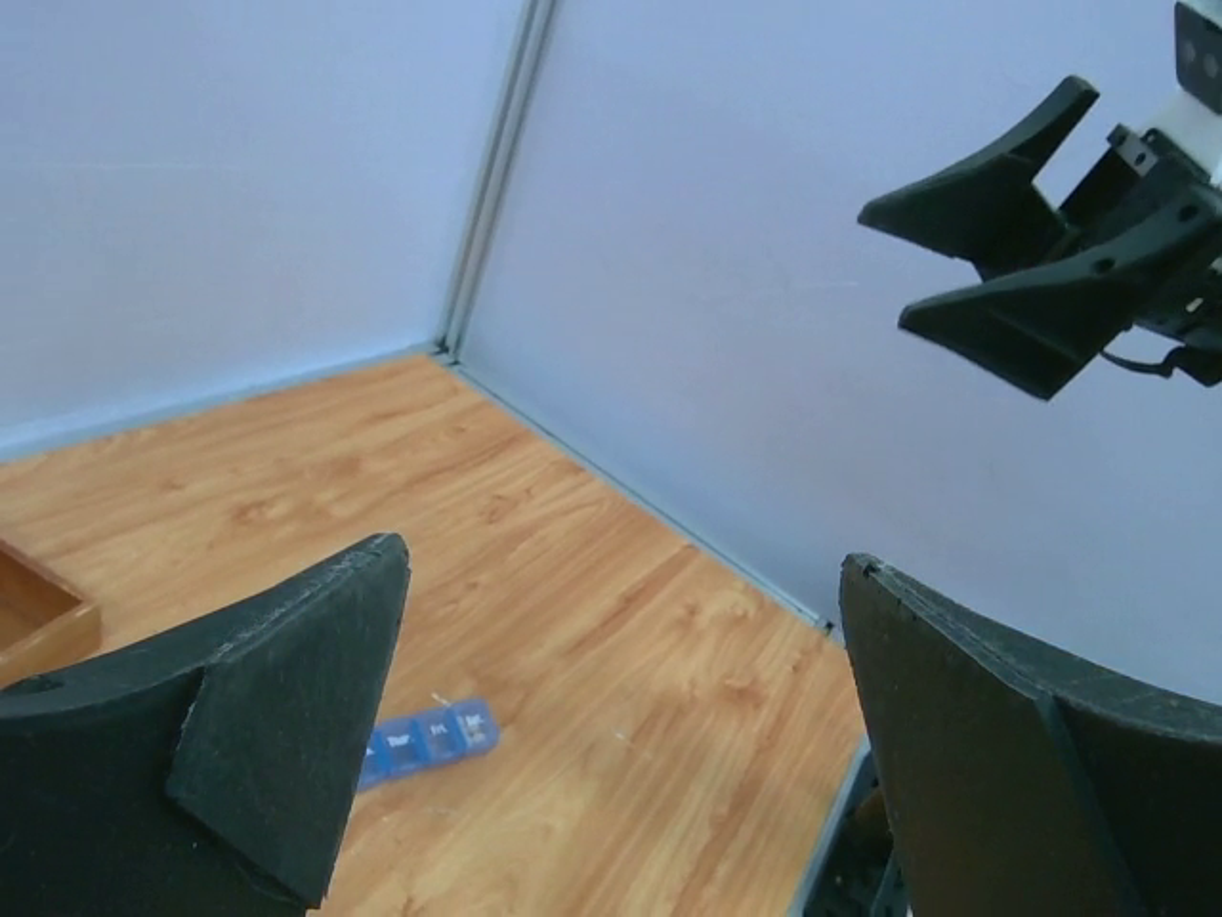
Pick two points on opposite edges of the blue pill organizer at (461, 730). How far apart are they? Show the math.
True size ≈ 3.9 cm
Edges: (415, 714), (431, 767)
Size in the image = √((431 − 415)² + (767 − 714)²) = 55 px
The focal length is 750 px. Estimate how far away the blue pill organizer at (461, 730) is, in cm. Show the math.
Distance from the camera = focal length × true size / size in the image = 750 × 3.9 / 55 = 53.2 cm
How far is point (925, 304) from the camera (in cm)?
33.0
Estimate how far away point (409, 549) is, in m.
0.702
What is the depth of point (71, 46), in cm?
52.8
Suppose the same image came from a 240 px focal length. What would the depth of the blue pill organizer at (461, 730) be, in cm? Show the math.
Distance from the camera = focal length × true size / size in the image = 240 × 3.9 / 55 = 17.0 cm
